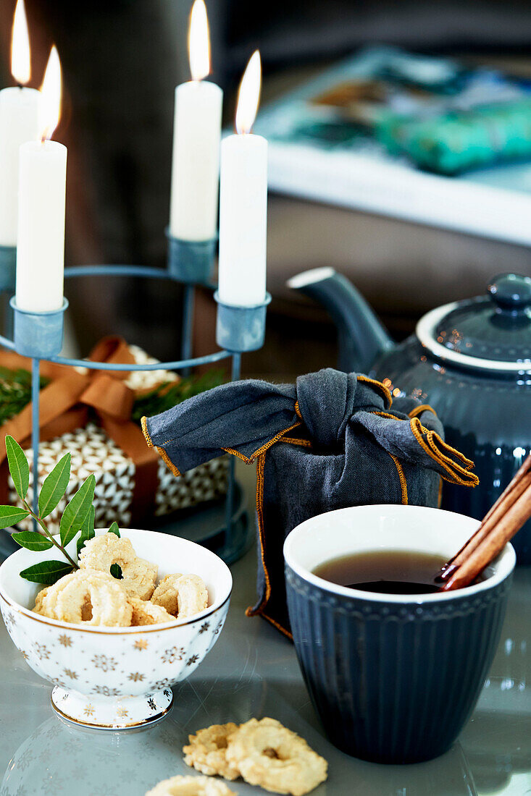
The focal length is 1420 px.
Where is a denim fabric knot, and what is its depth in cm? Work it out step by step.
Position in the image: (326, 405)
Edges: (325, 447), (327, 367)
Size in the image = √((327 - 325)² + (447 - 367)²) = 80 px
Actual size ≈ 3.6 cm
Distance from the camera = focal length · actual size / size in the image = 1420 · 3.6 / 80 = 63.9 cm
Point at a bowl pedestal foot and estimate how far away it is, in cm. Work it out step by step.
Position in the image: (111, 709)
Edges: (53, 706), (169, 709)
Size in the image = √((169 - 53)² + (709 - 706)²) = 116 px
Actual size ≈ 5.0 cm
Distance from the camera = focal length · actual size / size in the image = 1420 · 5.0 / 116 = 61.2 cm
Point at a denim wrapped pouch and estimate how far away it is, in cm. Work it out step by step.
Position in the image: (311, 454)
Edges: (147, 440), (472, 464)
Size in the image = √((472 - 147)² + (464 - 440)²) = 326 px
Actual size ≈ 14.8 cm
Distance from the camera = focal length · actual size / size in the image = 1420 · 14.8 / 326 = 64.5 cm
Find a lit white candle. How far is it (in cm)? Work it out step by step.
Position in the image: (42, 207)
Edges: (38, 310), (54, 47)
Size in the image = √((54 - 38)² + (310 - 47)²) = 263 px
Actual size ≈ 12.3 cm
Distance from the camera = focal length · actual size / size in the image = 1420 · 12.3 / 263 = 66.4 cm
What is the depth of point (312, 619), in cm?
57.2
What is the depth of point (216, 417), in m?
0.64
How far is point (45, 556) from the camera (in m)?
0.62
